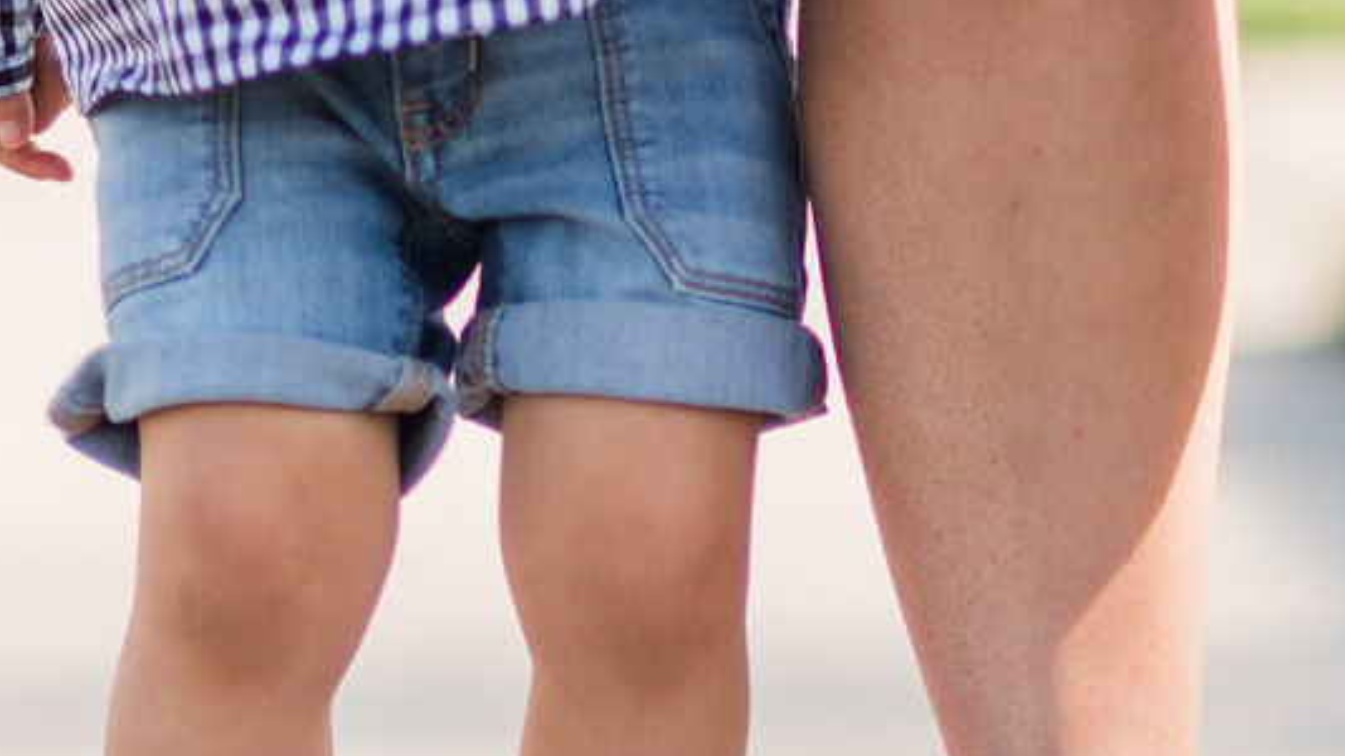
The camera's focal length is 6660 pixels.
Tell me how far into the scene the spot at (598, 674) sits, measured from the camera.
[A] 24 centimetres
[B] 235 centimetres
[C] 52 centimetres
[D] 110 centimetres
[B] 235 centimetres
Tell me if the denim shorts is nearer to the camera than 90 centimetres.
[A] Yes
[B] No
[B] No
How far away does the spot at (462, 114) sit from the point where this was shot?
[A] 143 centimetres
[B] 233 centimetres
[B] 233 centimetres
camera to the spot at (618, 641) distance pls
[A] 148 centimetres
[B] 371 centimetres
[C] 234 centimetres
[C] 234 centimetres
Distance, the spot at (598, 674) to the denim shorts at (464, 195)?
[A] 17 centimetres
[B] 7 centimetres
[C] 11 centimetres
[A] 17 centimetres
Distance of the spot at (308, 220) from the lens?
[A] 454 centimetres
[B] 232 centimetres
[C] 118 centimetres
[B] 232 centimetres
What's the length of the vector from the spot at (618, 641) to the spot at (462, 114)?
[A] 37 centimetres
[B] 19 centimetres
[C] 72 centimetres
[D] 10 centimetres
[B] 19 centimetres
